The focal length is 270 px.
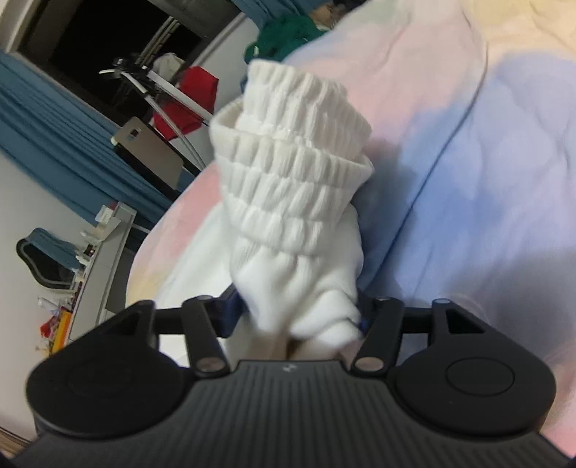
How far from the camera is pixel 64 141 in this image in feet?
4.637

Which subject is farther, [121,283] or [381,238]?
[121,283]

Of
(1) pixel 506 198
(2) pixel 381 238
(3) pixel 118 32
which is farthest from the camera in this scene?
(3) pixel 118 32

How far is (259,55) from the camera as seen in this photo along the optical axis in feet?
3.748

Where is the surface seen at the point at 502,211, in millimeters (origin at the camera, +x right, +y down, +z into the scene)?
(139, -13, 136)

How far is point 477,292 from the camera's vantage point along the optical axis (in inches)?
5.19

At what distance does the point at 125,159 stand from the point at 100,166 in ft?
3.372

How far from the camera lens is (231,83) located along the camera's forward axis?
61.18 inches

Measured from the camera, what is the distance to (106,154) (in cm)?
157.4

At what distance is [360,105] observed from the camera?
30.5 centimetres

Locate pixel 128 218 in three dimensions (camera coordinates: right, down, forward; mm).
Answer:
(-1156, -104, 1733)

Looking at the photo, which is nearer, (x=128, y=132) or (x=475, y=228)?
(x=475, y=228)

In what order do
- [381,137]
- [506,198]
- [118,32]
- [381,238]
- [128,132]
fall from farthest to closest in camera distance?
[118,32] → [128,132] → [381,137] → [381,238] → [506,198]

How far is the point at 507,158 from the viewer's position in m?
0.144

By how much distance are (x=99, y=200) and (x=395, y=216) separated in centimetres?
223.9

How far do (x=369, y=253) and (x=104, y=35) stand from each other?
2.305m

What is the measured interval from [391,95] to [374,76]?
0.067 metres

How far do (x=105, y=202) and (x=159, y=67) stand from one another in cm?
123.5

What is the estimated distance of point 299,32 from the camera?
107.8cm

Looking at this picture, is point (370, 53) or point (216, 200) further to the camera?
point (216, 200)

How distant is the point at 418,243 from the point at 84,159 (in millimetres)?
2170

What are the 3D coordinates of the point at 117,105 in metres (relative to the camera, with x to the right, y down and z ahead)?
(-1.449, -1.067, 1.775)

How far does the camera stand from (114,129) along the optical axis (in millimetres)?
1520
